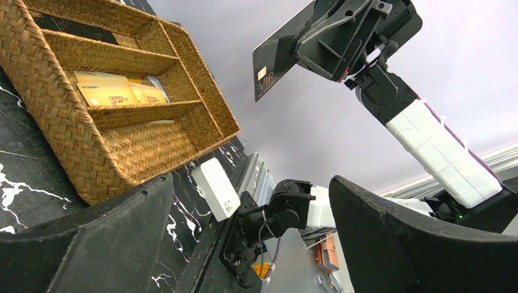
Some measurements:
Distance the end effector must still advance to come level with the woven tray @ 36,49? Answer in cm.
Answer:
14.1 cm
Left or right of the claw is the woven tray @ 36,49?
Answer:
left
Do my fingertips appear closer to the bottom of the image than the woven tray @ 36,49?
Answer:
yes
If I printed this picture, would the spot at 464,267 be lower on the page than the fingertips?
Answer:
yes
